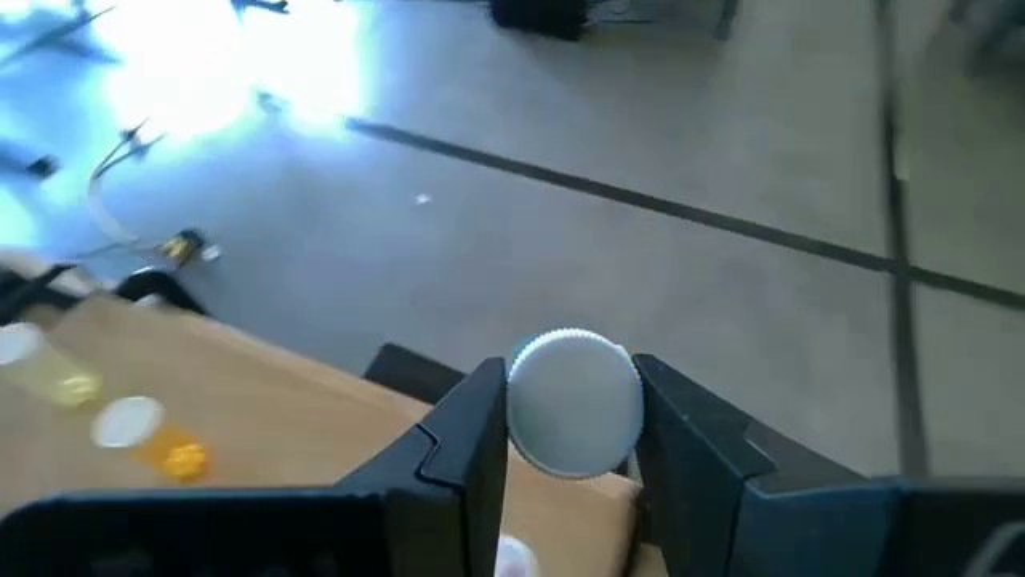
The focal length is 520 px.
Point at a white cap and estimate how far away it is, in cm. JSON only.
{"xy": [574, 409], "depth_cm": 9.5}
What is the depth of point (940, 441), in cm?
136.0
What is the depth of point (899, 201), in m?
1.920
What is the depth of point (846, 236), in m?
1.800
